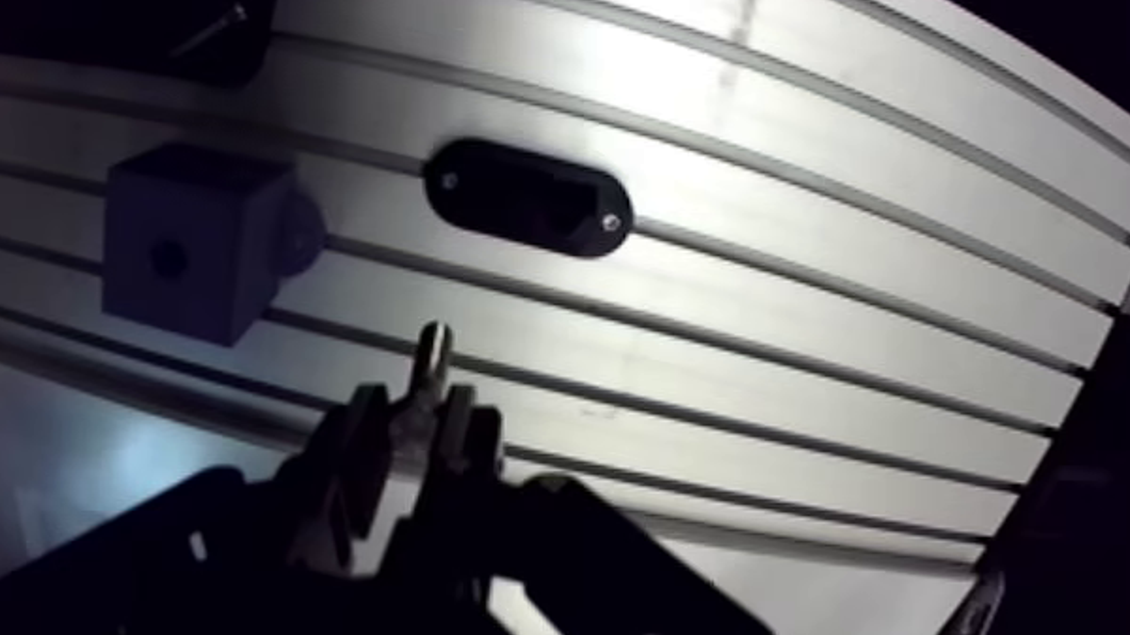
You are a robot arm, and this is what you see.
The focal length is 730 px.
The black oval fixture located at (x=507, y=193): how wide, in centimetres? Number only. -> 4.2
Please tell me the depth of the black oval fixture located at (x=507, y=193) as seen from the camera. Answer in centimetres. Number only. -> 34.4
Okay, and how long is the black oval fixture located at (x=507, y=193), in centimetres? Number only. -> 10.6
